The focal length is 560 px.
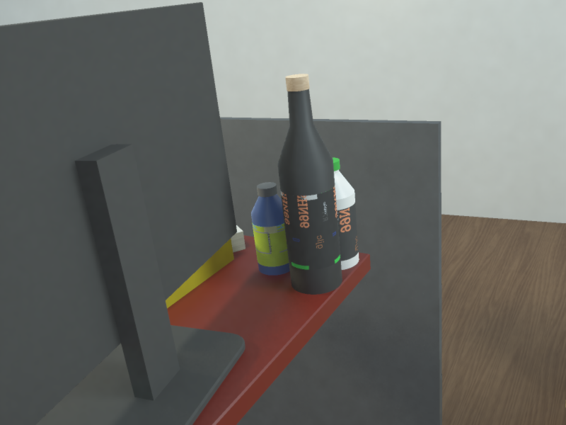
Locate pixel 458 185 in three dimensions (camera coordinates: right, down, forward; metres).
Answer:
(0.996, -0.155, 3.172)

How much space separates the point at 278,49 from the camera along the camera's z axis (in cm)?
334.9

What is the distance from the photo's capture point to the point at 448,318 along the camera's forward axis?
2.284 m

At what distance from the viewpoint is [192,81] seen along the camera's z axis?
2.294 feet

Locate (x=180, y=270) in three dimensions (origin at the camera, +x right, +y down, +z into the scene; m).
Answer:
(-0.127, 0.072, 0.690)

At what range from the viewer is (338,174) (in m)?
0.824

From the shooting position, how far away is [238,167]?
55.89 inches

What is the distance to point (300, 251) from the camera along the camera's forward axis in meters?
0.775

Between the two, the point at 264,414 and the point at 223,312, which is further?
the point at 264,414

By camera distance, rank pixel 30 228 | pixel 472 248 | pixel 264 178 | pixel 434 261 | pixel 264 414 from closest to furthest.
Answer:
pixel 30 228 < pixel 434 261 < pixel 264 178 < pixel 264 414 < pixel 472 248

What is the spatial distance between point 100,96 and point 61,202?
11.4 centimetres

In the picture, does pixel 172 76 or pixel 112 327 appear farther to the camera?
pixel 172 76

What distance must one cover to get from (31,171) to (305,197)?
1.193 ft

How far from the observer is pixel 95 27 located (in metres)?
0.534

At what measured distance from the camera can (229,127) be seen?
1.387m

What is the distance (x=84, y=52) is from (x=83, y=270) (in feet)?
0.676

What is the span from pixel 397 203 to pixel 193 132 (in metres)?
0.641
